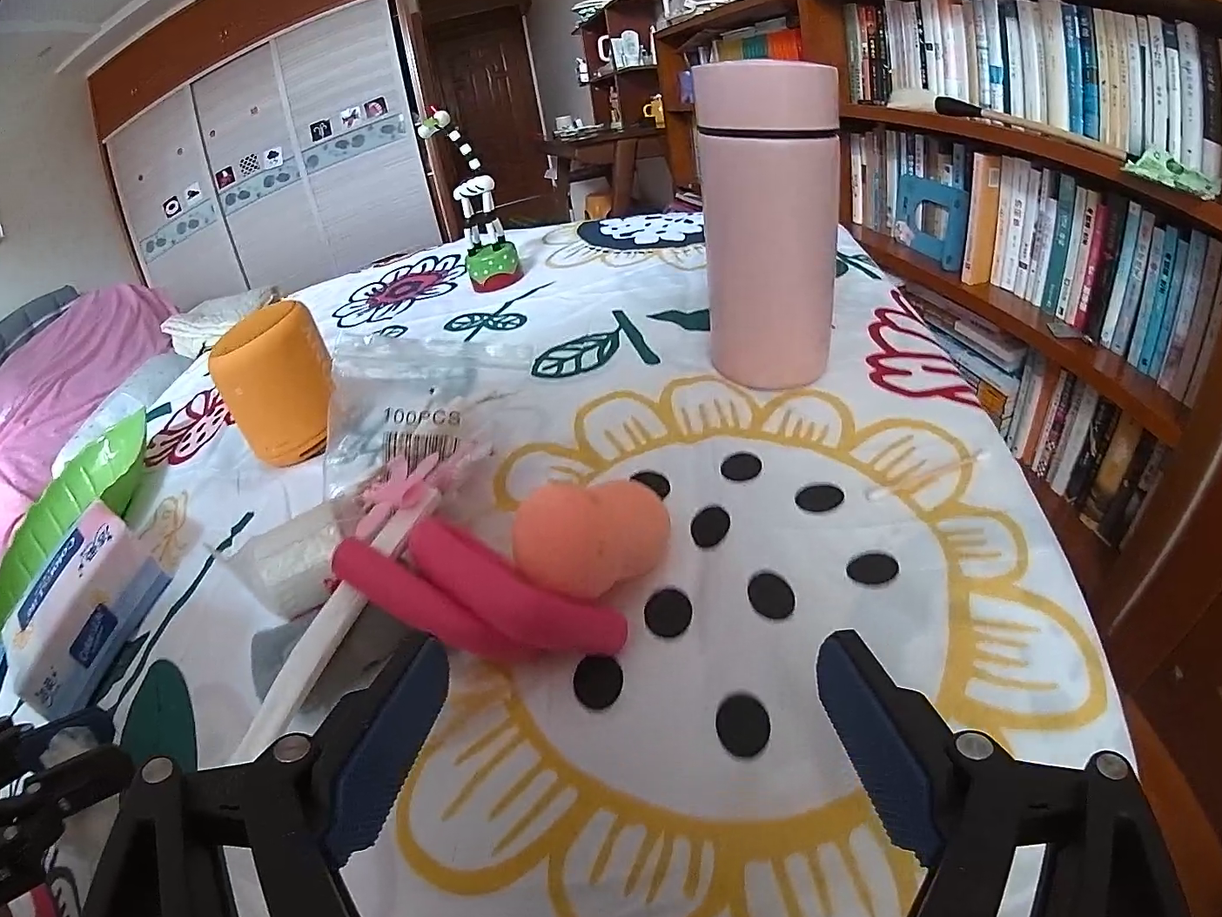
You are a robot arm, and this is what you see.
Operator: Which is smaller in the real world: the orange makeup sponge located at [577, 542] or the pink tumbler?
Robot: The orange makeup sponge
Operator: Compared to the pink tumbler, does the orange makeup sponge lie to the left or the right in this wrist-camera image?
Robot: Left
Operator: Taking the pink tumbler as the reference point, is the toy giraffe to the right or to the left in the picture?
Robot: Left
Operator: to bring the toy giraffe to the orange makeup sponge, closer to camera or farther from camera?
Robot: Closer
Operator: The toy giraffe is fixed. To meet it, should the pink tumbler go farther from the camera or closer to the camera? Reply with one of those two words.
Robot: Farther
